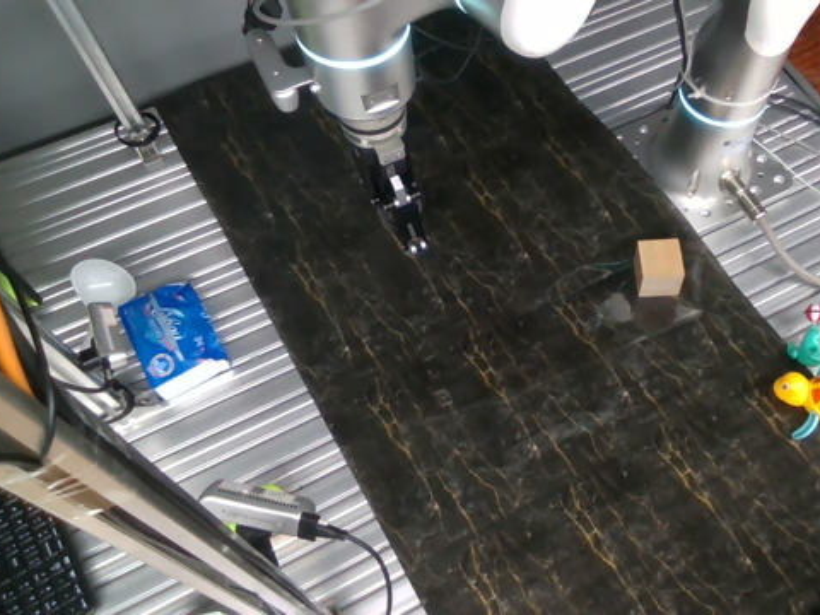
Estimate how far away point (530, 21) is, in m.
0.620
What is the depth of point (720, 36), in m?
0.973
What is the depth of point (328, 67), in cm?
69.7
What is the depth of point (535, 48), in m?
0.650
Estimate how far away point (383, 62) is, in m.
0.695
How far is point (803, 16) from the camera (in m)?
0.933
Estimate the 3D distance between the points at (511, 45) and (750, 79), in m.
0.471
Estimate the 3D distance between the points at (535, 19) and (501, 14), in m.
0.028
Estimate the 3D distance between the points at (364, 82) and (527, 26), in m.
0.165
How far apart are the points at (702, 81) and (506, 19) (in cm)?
48.8
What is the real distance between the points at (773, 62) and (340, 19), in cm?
58.6
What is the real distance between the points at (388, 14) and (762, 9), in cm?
45.7
